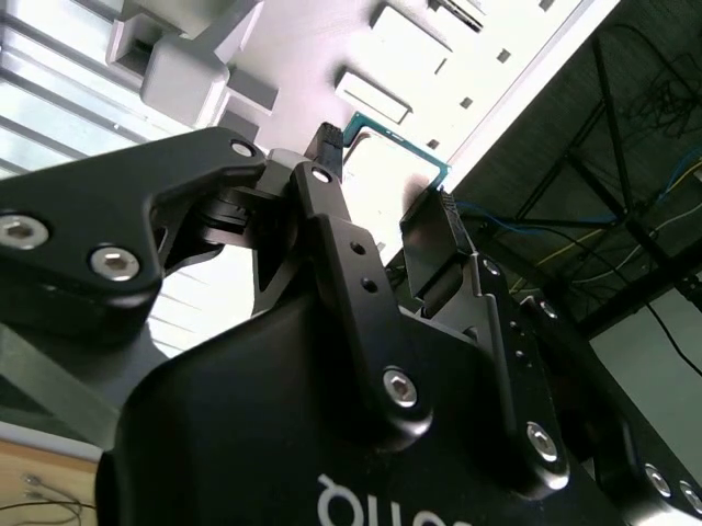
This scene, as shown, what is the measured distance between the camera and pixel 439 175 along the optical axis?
15.2cm

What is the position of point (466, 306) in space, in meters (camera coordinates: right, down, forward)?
(0.031, 0.012, 0.114)

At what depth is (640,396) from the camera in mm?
1175

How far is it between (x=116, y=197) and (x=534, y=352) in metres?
0.090

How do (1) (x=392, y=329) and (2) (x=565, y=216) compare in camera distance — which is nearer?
(1) (x=392, y=329)

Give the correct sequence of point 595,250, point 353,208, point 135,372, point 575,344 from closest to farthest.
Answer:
1. point 135,372
2. point 575,344
3. point 353,208
4. point 595,250

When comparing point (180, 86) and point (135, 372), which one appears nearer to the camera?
point (135, 372)

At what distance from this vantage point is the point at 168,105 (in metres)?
0.182

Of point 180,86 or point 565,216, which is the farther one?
point 565,216

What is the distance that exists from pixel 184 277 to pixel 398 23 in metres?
0.306

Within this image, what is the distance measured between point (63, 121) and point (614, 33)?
122.6 cm

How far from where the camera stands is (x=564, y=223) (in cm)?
113.6

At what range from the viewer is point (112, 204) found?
0.241 feet

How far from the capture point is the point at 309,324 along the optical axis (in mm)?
79

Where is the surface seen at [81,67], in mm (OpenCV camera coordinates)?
(-191, -139, 308)

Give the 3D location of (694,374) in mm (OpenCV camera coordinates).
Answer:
(868, 283, 1076)

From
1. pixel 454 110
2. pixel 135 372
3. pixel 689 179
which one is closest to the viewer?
pixel 135 372

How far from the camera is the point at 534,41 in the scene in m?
0.303

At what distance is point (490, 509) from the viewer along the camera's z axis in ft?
0.221

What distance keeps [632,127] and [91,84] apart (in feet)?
4.464

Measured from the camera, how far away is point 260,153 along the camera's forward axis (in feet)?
0.366

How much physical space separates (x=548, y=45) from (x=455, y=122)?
8.1cm

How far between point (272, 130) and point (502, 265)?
4.288ft
